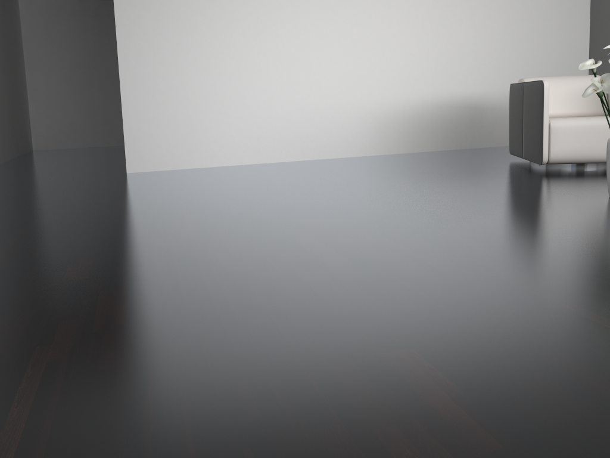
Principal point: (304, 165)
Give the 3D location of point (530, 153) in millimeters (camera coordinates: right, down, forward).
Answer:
(1724, -95, 4011)

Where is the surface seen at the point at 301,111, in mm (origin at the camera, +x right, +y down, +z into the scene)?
(-38, -533, 5113)

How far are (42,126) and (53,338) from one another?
7613 mm

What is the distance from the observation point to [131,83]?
4607 mm

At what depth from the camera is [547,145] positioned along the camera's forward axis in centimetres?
375

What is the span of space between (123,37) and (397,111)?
2.75 metres

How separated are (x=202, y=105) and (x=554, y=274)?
3734mm

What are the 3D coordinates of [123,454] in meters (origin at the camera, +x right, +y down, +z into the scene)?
(-0.29, 0.47, 0.85)

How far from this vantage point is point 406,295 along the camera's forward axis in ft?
4.90

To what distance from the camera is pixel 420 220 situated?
94.8 inches

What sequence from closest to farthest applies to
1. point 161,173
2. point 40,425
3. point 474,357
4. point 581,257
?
1. point 40,425
2. point 474,357
3. point 581,257
4. point 161,173

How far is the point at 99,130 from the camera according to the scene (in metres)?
8.29

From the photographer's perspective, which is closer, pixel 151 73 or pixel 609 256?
pixel 609 256

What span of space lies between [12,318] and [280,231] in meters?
1.12

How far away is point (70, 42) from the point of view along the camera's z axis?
316 inches

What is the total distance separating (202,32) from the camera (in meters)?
4.75

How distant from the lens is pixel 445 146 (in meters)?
5.66

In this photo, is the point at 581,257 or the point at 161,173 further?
the point at 161,173

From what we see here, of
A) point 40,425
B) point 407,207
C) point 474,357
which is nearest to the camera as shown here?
point 40,425

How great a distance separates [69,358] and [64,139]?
770 cm

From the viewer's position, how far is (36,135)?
26.3ft

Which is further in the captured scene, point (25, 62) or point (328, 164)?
point (25, 62)

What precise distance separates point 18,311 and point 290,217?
1327 millimetres
